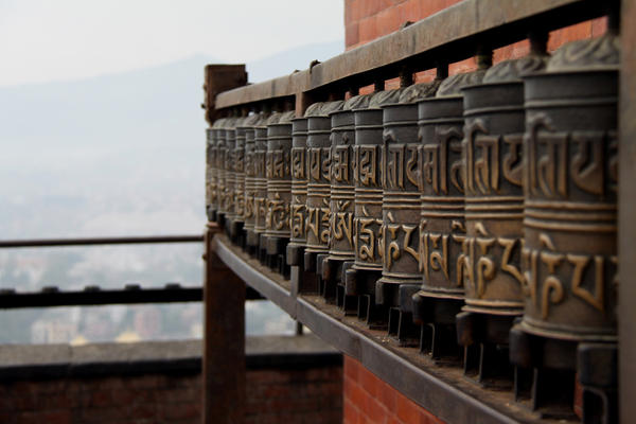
depth to the prayer wheel top cap seen at 586,55: 2.90 meters
measured depth of the engraved prayer wheel seen at 570,232: 2.89 meters
the spot at pixel 393,153 vs the spot at pixel 579,169 farther: the spot at pixel 393,153
the engraved prayer wheel seen at 570,232–the prayer wheel top cap seen at 586,55 distance: 0.31 meters
the prayer wheel base seen at 565,375 depth estimate: 3.19 meters
depth to the spot at pixel 455,177: 3.41 meters
